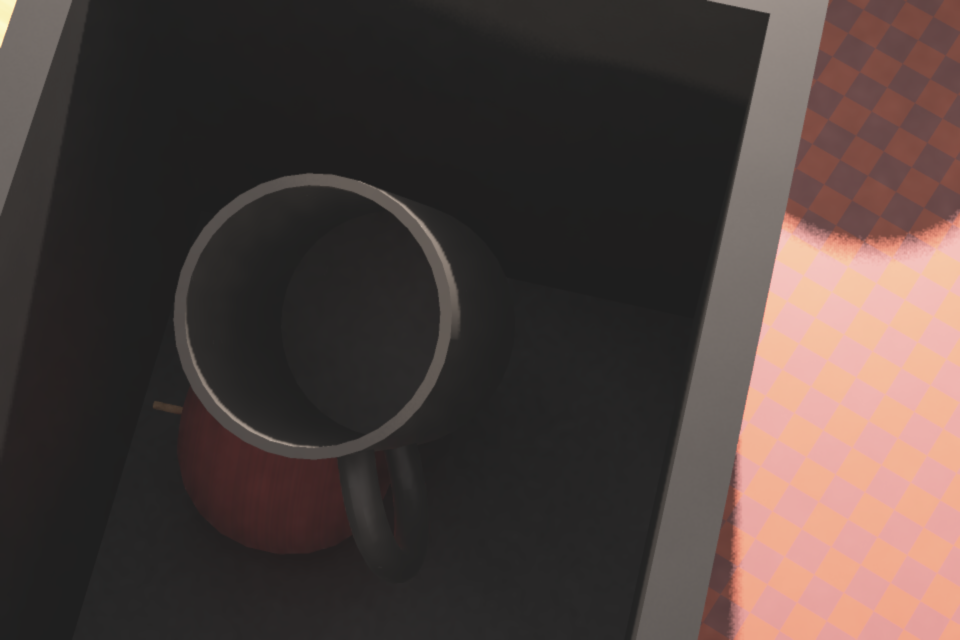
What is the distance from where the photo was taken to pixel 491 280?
67.5cm

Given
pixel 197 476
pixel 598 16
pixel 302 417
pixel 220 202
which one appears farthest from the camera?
pixel 220 202

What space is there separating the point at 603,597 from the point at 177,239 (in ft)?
0.602

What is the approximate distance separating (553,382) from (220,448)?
0.130 m

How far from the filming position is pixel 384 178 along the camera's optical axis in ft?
2.475

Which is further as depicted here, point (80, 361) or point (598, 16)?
point (80, 361)

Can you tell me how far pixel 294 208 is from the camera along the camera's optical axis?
2.133ft

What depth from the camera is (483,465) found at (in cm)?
78.5

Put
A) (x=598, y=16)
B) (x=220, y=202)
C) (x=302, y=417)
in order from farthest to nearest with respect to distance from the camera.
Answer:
(x=220, y=202)
(x=302, y=417)
(x=598, y=16)

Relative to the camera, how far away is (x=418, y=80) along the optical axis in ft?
2.242

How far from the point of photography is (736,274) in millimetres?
576

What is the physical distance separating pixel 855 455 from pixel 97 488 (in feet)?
0.816

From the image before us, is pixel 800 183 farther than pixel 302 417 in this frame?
Yes

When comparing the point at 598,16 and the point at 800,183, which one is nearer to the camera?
the point at 598,16

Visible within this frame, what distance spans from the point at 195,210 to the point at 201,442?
0.375ft

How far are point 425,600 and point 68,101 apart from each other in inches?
9.00

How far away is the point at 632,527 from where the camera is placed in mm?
778

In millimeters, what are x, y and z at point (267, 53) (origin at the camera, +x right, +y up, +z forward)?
(-62, 77, 690)

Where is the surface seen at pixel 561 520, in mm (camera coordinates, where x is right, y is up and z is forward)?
(27, -66, 778)

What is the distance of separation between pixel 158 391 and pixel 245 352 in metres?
0.133

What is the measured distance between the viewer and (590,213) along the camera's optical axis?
742 millimetres

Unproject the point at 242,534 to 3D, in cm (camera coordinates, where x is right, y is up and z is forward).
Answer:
(-7.3, -6.6, 73.0)

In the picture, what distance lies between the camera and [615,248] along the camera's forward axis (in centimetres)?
76.4
